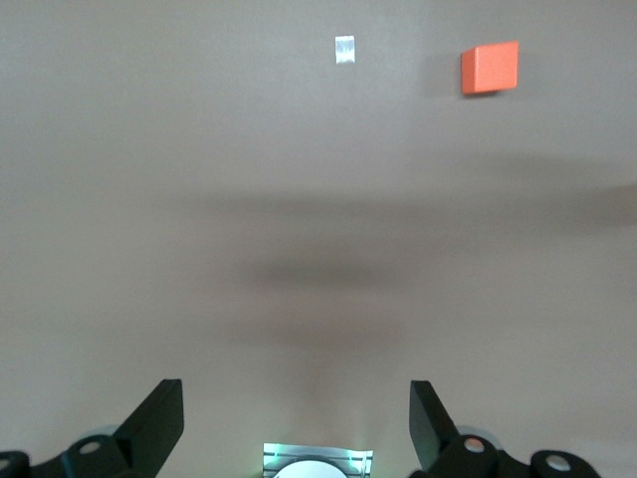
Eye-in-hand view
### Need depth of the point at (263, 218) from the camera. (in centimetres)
55.6 centimetres

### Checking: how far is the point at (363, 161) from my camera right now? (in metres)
0.529 metres

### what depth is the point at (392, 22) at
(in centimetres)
47.5 centimetres

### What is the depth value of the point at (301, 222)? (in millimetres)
557 millimetres

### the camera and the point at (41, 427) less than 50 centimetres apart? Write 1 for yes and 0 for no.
0

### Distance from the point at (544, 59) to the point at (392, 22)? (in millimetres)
200 millimetres

